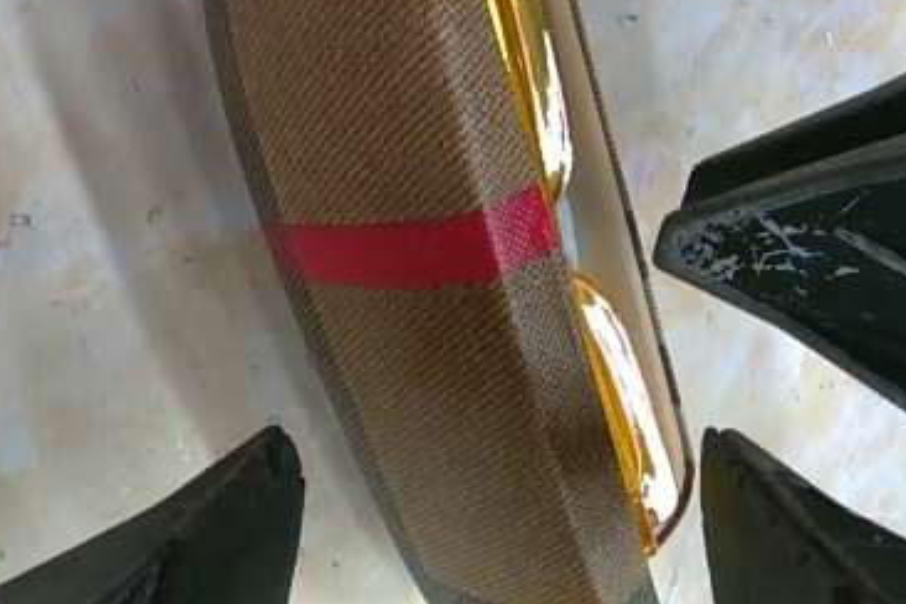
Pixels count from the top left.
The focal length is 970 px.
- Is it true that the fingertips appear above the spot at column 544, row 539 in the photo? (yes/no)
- Yes.
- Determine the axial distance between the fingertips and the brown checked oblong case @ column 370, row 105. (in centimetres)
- 2.0 centimetres in the pointing direction.
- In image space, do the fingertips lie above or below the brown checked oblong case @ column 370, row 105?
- The fingertips appear below the brown checked oblong case @ column 370, row 105 in the camera image.
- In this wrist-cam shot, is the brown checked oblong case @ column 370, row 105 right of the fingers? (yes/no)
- No
